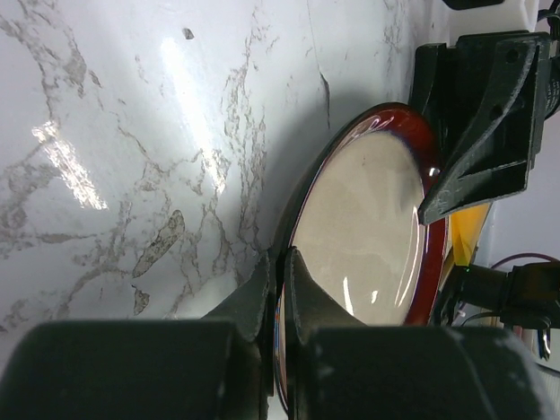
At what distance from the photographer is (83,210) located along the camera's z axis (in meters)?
0.103

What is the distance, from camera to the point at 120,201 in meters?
0.111

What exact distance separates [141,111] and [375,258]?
17.9cm

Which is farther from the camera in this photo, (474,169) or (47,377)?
(474,169)

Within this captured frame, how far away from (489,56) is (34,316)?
27.9cm

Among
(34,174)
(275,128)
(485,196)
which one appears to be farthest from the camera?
(485,196)

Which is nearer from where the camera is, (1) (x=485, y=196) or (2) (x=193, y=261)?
(2) (x=193, y=261)

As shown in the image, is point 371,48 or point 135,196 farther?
point 371,48

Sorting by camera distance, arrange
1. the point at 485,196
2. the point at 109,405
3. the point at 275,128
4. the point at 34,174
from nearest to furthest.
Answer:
the point at 109,405 < the point at 34,174 < the point at 275,128 < the point at 485,196

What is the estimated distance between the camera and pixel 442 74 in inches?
10.11

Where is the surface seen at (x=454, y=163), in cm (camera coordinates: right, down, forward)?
(11.3, -3.0, 22.5)

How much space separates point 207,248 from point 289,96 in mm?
79

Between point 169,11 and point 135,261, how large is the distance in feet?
0.268

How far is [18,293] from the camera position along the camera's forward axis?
3.67 inches

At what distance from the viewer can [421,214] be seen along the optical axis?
0.764ft

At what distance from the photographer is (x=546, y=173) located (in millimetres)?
676

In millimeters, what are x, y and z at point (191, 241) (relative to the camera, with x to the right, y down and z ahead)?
(-34, 12, 135)

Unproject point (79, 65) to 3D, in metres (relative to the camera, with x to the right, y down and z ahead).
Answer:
(-0.054, -0.039, 0.095)

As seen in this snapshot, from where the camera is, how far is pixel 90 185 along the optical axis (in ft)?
0.337

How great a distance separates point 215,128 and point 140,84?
3.3 cm

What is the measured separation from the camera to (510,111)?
0.226 meters

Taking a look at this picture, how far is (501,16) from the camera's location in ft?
0.765

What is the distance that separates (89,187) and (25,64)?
34 millimetres
